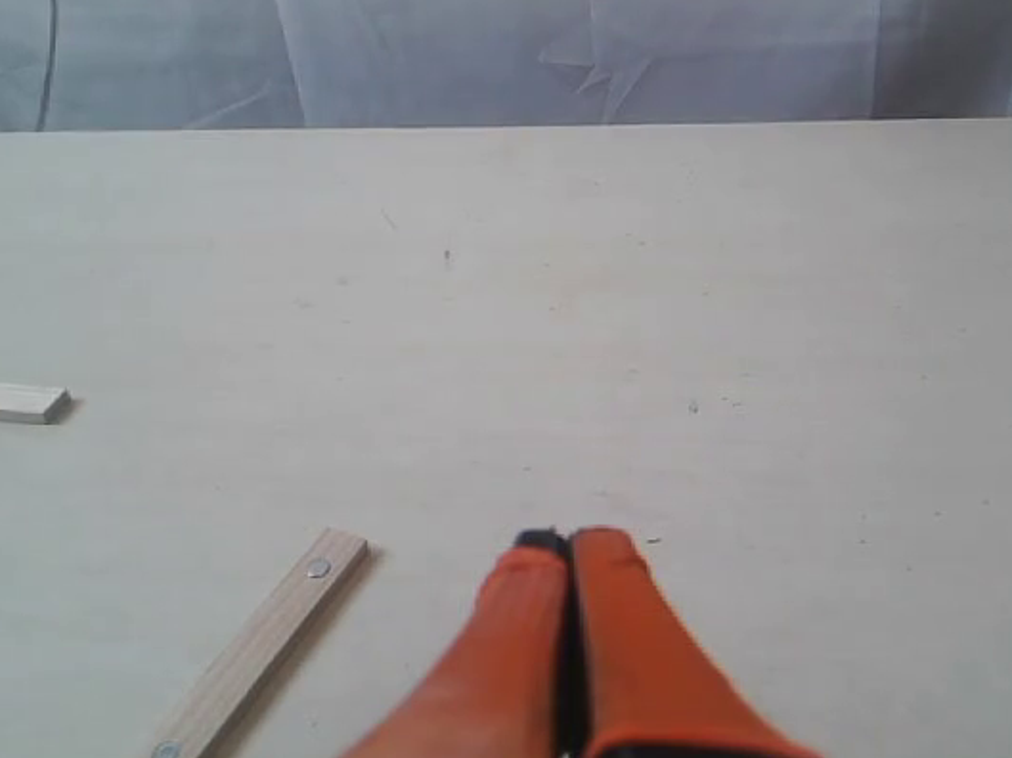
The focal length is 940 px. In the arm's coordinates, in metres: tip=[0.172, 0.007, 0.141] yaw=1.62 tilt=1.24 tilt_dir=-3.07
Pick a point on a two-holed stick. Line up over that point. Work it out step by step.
Two-holed stick: at (238, 670)
Spot straight below the gripper: below the image
Error right in the image ≈ -0.114 m
Error up in the image ≈ 0.099 m
Image right, in the arm's axes = (cos(yaw), sin(yaw)) = (cos(1.62), sin(1.62)) = (-0.049, 0.999)
Image up, in the arm's axes = (-sin(yaw), cos(yaw)) = (-0.999, -0.049)
Move = error right · image right + error up · image up = -0.114 · (-0.049, 0.999) + 0.099 · (-0.999, -0.049) = (-0.093, -0.119) m
Goal = tip + move = (0.172, 0.007) + (-0.093, -0.119) = (0.079, -0.112) m
Distance to move = √((-0.093)² + (-0.119)²) = 0.151 m
Lined up before moving (within 0.02 m)? 0.151 ≥ 0.02, so no
